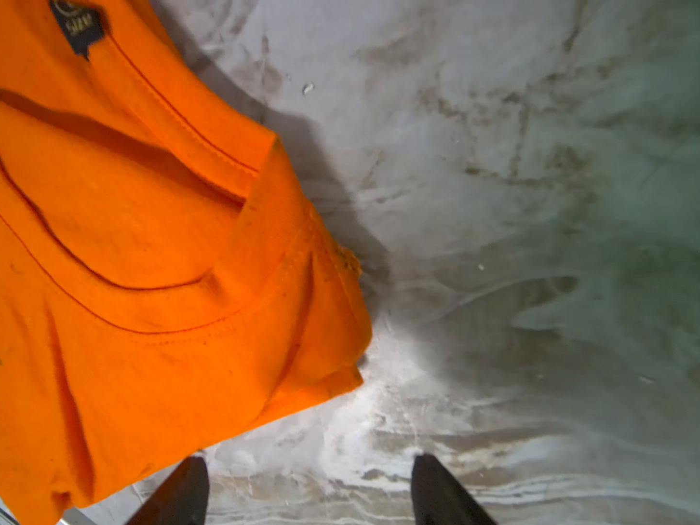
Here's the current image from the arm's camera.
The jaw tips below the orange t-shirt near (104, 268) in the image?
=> yes
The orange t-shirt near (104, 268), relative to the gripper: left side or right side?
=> left
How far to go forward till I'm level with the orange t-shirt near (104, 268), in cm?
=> 4.9 cm
